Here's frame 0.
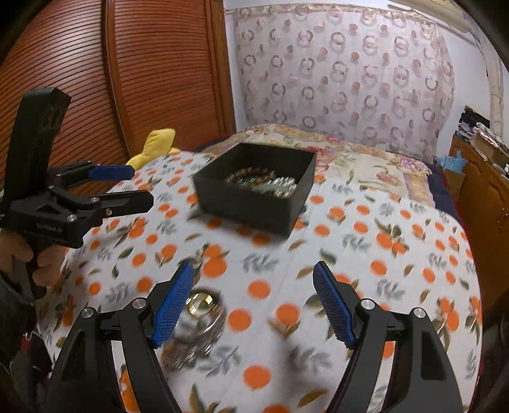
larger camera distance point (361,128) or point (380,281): Point (361,128).
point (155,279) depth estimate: 0.19 m.
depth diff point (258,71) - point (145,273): 1.52 m.
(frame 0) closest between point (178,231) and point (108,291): Point (108,291).
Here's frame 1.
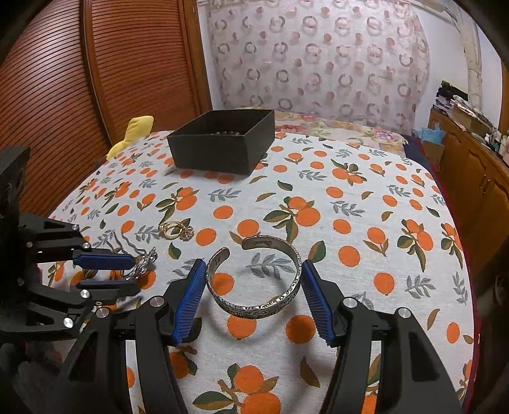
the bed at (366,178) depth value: 0.23 m.
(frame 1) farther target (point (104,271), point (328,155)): Point (328,155).
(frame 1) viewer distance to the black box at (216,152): 0.24 m.
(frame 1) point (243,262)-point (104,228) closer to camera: Point (243,262).
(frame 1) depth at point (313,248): 0.16 m.
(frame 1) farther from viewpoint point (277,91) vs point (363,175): Point (277,91).
